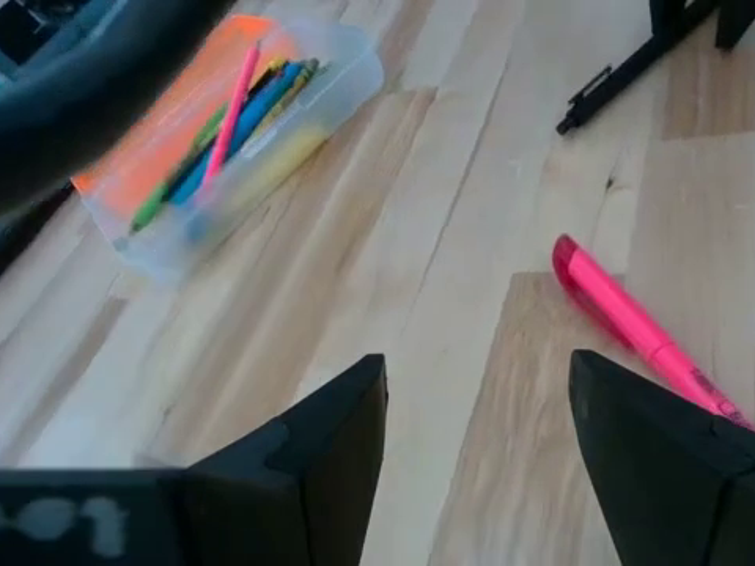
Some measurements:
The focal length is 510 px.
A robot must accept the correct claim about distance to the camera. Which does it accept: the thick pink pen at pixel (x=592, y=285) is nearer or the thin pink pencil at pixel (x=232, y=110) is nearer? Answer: the thick pink pen is nearer
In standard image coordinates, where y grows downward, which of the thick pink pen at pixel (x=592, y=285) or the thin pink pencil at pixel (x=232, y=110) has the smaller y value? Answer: the thin pink pencil
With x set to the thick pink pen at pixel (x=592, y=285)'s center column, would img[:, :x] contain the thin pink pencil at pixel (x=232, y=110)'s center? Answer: yes
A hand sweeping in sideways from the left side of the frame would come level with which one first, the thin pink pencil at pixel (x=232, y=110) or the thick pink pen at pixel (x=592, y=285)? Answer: the thin pink pencil
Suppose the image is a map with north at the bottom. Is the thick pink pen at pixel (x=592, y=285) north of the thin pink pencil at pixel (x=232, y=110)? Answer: yes
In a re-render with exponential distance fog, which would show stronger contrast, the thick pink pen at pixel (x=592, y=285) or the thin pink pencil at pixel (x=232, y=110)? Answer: the thick pink pen
